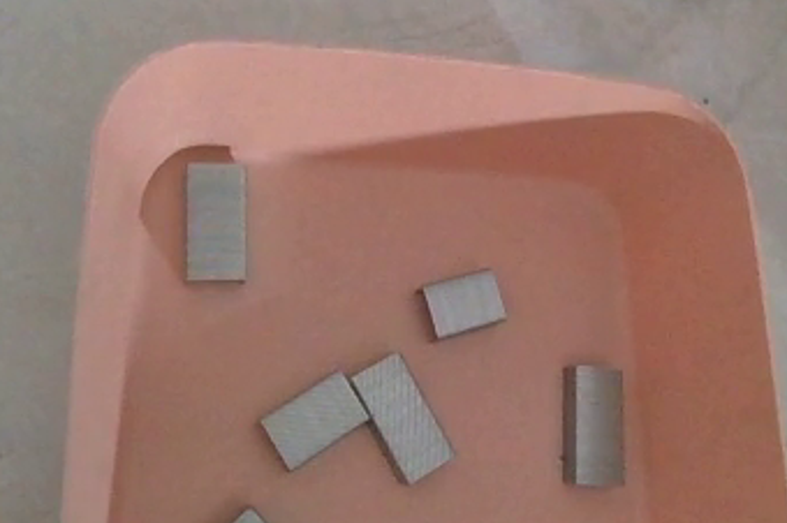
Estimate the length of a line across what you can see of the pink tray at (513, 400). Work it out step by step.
True span ~ 13.4 cm
Edge pixels: (72, 400), (774, 400)
Span in the image = 774 - 72 = 702 px
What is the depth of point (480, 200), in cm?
21.9
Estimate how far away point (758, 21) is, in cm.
26.5
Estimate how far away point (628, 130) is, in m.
0.201
